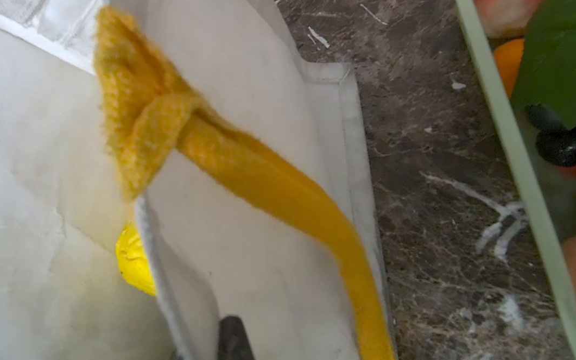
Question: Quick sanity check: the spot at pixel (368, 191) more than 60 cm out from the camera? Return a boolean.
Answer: false

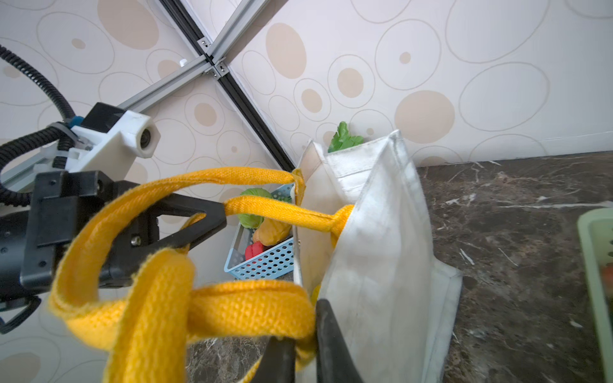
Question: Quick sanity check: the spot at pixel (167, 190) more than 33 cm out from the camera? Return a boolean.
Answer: false

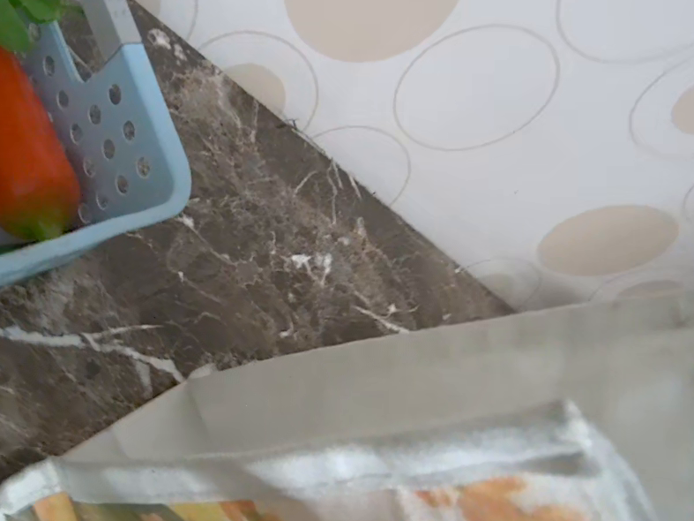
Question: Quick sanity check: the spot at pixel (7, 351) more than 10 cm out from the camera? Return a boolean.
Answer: true

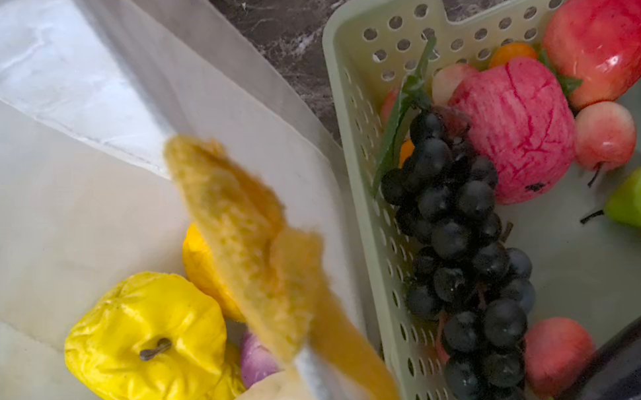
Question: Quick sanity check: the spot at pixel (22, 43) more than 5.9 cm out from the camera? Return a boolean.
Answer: true

